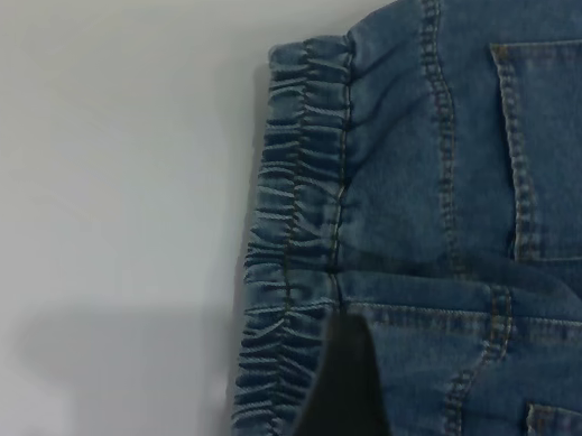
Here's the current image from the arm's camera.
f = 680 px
Q1. Which is the far one, the spot at <93, 434> or the spot at <393, 28>?
A1. The spot at <393, 28> is more distant.

Q2. Tell me the distance between the camera and the spot at <266, 54>. [inches]
A2. Roughly 14.0 inches.

Q3. please estimate depth for the spot at <460, 251>
[inches]
A3. Looks like 13.3 inches.

Q4. Could you estimate how far the spot at <332, 203> is from the camera in inches?
A4. I'd estimate 12.8 inches.

Q5. From this vantage point, how far off is the spot at <21, 40> in inches?
A5. About 13.0 inches.

Q6. What's the depth to the spot at <468, 308> in inches?
A6. I'd say 12.2 inches.

Q7. What's the 3D distance the spot at <93, 434> to the spot at <393, 28> in inches?
A7. Just about 9.5 inches.

